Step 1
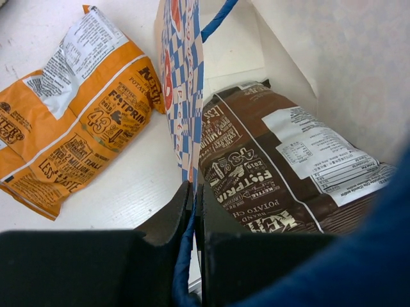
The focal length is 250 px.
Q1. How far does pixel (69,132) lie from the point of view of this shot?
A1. The depth at pixel (69,132) is 13 inches.

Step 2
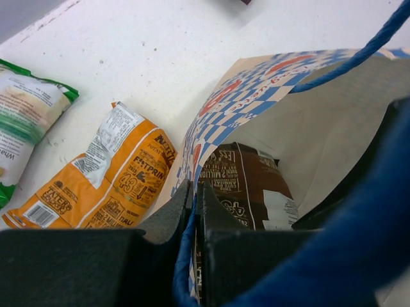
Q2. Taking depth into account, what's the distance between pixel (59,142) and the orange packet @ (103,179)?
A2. As the crow flies, pixel (59,142) to the orange packet @ (103,179) is 5 inches.

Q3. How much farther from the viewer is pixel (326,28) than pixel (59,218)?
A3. Depth-wise, pixel (326,28) exceeds pixel (59,218) by 4 inches.

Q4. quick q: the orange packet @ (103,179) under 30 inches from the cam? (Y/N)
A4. Y

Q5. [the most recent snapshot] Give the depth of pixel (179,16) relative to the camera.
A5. Measured from the camera, pixel (179,16) is 20 inches away.

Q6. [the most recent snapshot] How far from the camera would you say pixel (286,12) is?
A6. Along the camera's viewing axis, pixel (286,12) is 20 inches out.

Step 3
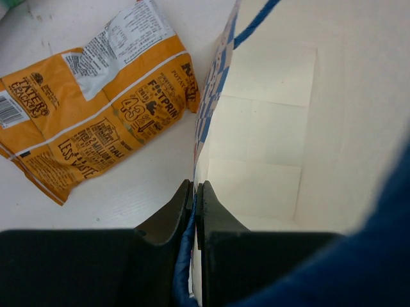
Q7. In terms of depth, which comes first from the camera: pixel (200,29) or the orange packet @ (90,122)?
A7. Between the orange packet @ (90,122) and pixel (200,29), the nearer to the camera turns out to be the orange packet @ (90,122).

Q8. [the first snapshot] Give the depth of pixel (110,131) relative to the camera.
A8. The camera is separated from pixel (110,131) by 12 inches.

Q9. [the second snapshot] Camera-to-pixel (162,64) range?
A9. Pixel (162,64) has a depth from the camera of 19 inches.

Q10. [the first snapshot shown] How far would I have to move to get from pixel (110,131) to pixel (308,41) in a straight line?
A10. The estimated distance from pixel (308,41) to pixel (110,131) is 12 inches.

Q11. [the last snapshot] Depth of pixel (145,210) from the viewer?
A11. The estimated depth of pixel (145,210) from the camera is 15 inches.

